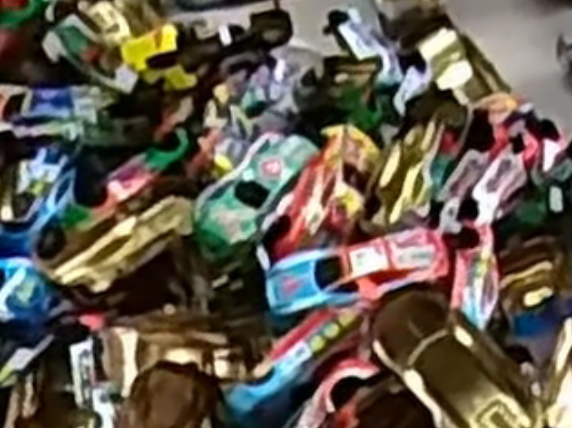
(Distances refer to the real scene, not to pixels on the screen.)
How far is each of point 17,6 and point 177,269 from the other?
143mm

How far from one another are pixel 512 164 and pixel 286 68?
0.353ft

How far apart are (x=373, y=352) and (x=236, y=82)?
0.549ft

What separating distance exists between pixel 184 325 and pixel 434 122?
12.4cm

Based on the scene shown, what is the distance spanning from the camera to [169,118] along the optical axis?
570mm

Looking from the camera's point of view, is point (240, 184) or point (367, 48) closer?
point (240, 184)

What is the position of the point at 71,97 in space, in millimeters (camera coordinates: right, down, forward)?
(-82, -45, 586)

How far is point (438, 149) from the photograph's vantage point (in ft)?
1.736

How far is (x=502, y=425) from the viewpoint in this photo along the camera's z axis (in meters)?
0.445

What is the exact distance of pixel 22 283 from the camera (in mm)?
522

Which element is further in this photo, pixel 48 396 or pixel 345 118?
pixel 345 118

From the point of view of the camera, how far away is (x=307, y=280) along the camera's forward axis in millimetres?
498

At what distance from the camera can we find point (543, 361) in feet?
1.548

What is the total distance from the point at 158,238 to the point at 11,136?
0.314 feet

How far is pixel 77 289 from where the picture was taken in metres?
0.518

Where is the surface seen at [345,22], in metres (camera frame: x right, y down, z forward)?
(0.025, -0.079, 0.608)

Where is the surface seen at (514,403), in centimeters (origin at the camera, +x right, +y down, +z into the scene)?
(7.1, 5.9, 44.5)

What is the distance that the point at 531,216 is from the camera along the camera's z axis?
526 millimetres

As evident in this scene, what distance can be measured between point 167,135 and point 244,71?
47 mm

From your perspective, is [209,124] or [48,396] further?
[209,124]

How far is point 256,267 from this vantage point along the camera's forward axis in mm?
509
